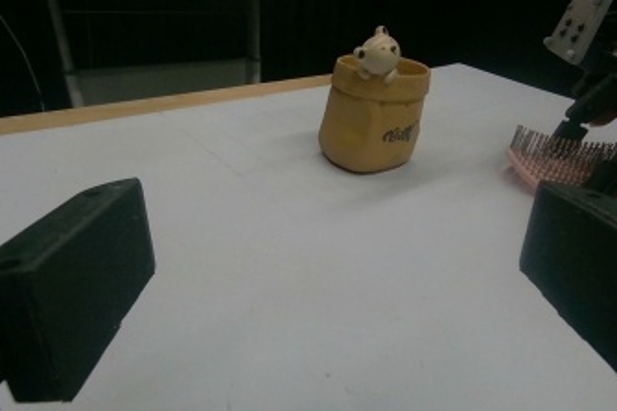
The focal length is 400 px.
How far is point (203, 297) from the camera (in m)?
0.199
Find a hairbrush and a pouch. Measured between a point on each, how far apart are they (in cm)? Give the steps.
Hairbrush: pixel (562, 157), depth ≈ 32.4 cm
Pouch: pixel (374, 115), depth ≈ 29.7 cm
Offset across the image ≈ 15.9 cm
Depth offset = 32.4 - 29.7 = 2.7 cm
Total distance = sqrt(offset across the image^2 + depth offset^2) = sqrt(15.9^2 + 2.7^2) = 16.1 cm
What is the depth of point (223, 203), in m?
0.271
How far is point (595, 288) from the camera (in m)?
0.075
